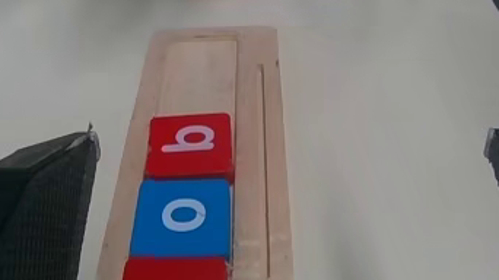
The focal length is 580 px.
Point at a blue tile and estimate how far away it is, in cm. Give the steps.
Pixel: (184, 213)
Endpoints: (136, 216), (231, 220)
Apparent size = √((231 − 136)² + (220 − 216)²) = 95 px
True size ≈ 3.1 cm
Depth = focal length × true size / apparent size = 580 × 3.1 / 95 = 18.9 cm
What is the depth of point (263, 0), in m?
0.306
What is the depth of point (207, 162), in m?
0.203
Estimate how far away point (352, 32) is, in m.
0.280
